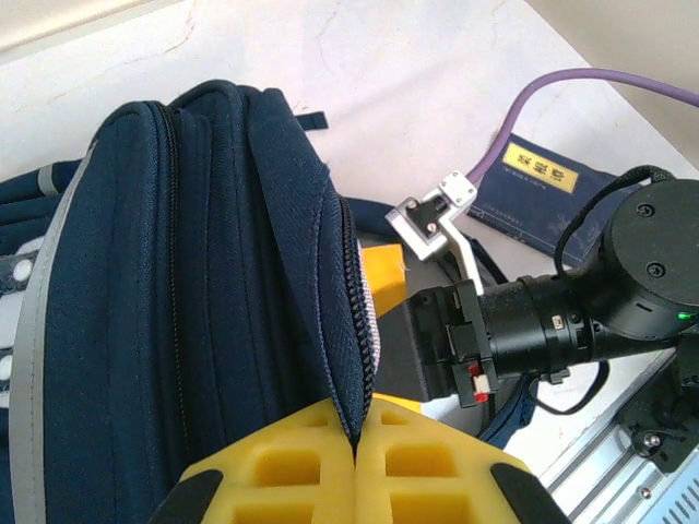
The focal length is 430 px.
- In terms of distance to the camera, which is greater: the spot at (638,366) or the spot at (307,311)?
= spot at (638,366)
- How much more depth does the spot at (485,204) have than the spot at (185,189) in cm?
= 36.6
- what depth is the spot at (459,336) at
(in cm)
= 22.8
- Which has the lower depth value, the spot at (435,238) or the spot at (36,71)?
= spot at (435,238)
- From the spot at (36,71), how far is the spot at (307,311) in cm?
= 59.1
- In the actual world, the spot at (459,336) is how far from the spot at (435,238) in cm?
= 6.9
- So how far is the spot at (485,204) from the spot at (638,366) in cm?
= 24.3
